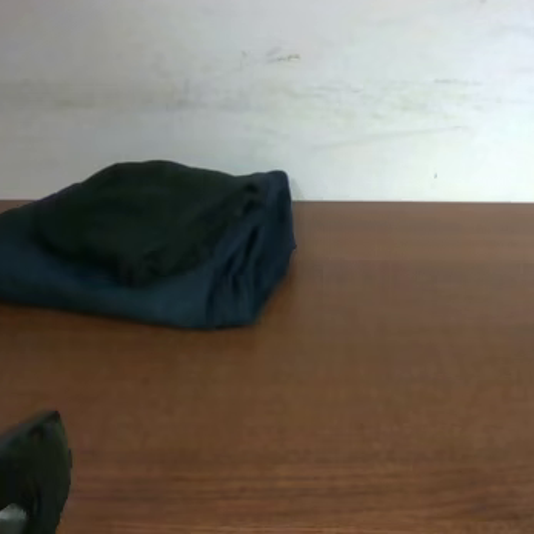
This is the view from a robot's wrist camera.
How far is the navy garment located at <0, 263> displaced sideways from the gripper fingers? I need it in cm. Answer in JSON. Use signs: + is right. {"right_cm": -25.9}
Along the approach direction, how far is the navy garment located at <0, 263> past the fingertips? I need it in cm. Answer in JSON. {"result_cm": 29.4}
